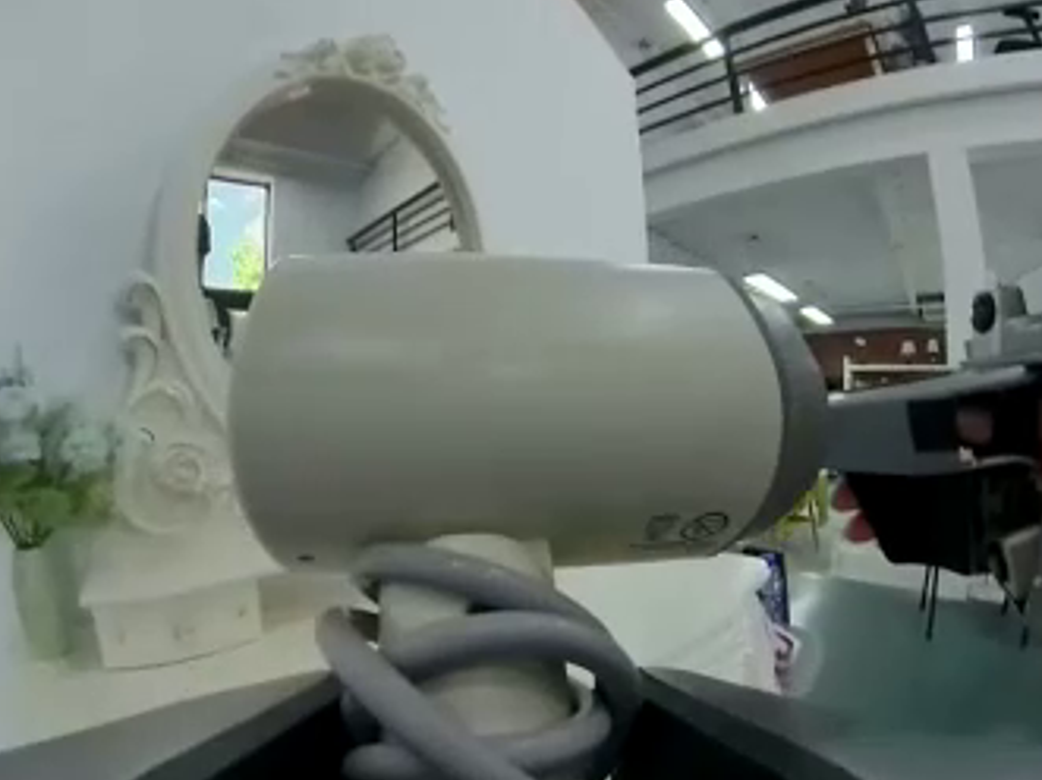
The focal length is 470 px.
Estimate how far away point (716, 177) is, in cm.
269.4
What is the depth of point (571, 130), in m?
1.00
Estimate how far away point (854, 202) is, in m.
2.68
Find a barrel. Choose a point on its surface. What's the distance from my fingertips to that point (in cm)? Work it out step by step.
Where the fingertips would meet: pixel (521, 660), depth: about 11.0 cm
Barrel: pixel (524, 410), depth: about 7.5 cm
Forward = object depth - fingertip depth = 7.5 - 11.0 = -3.5 cm
Right of the fingertips: about -0.2 cm
Down from the fingertips: about -5.8 cm
Distance = sqrt(forward^2 + right^2 + down^2) = sqrt((-3.5)^2 + (-0.2)^2 + (-5.8)^2) = 6.8 cm
